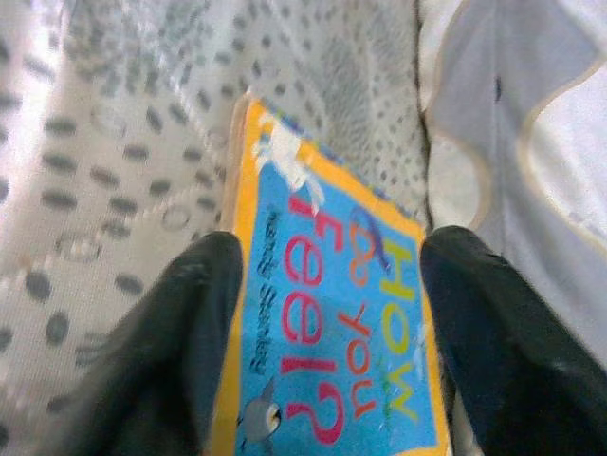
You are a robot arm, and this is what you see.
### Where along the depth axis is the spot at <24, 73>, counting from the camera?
4.6 inches.

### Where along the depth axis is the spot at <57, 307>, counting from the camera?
4.2 inches.

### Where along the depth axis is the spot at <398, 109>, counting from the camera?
12.8 inches.

